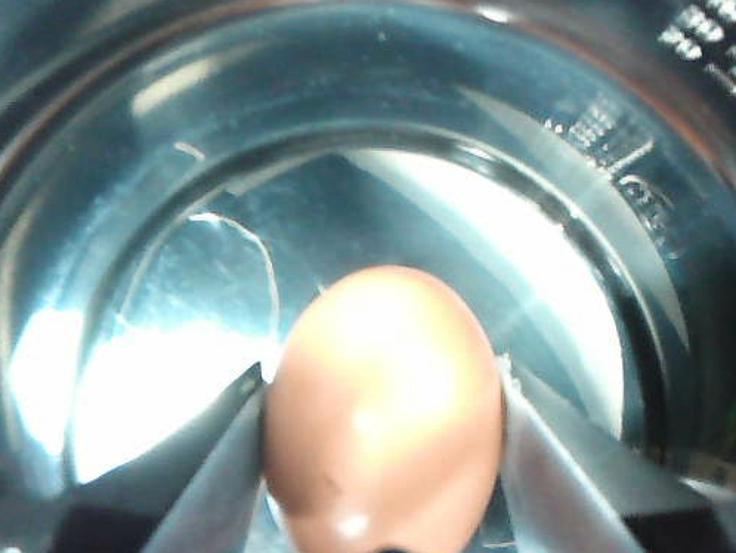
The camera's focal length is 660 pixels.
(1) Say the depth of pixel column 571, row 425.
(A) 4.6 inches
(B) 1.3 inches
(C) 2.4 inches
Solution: (A) 4.6 inches
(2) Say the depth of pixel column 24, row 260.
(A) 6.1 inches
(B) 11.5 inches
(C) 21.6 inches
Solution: (A) 6.1 inches
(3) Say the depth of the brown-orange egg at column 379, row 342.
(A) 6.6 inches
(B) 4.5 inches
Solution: (B) 4.5 inches
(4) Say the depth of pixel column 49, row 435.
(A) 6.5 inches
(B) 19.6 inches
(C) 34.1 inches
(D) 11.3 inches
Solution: (A) 6.5 inches
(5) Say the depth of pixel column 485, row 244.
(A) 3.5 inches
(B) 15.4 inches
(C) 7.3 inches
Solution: (C) 7.3 inches
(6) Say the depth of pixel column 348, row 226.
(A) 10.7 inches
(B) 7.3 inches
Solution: (B) 7.3 inches
